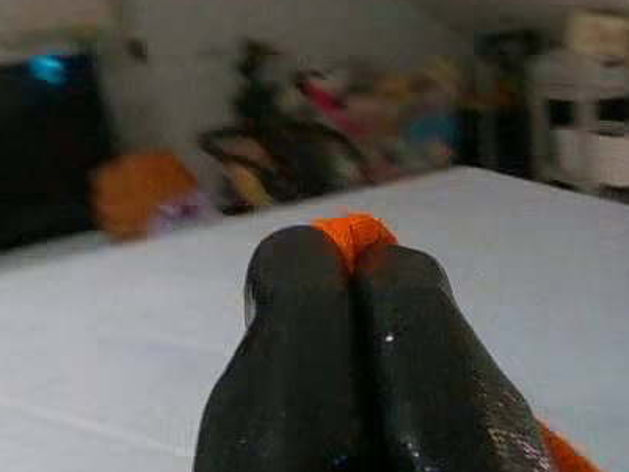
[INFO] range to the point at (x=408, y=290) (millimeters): 77
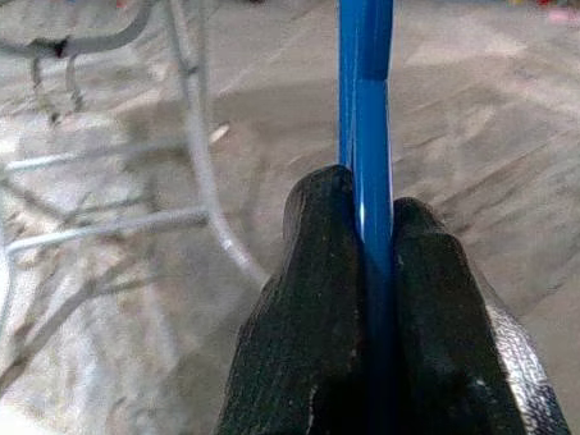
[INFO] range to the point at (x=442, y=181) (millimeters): 1257
